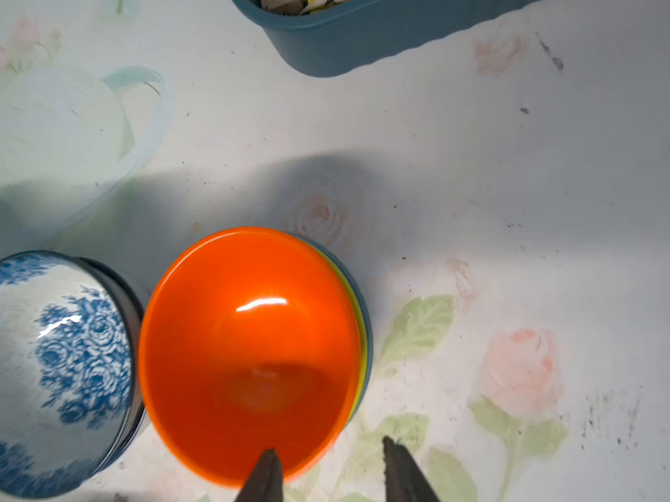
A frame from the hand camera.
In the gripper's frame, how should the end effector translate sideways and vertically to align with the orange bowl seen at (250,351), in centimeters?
4.2 centimeters to the left; 4.1 centimeters down
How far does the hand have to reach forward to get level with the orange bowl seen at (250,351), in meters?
0.090 meters
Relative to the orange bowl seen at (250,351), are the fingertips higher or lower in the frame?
lower
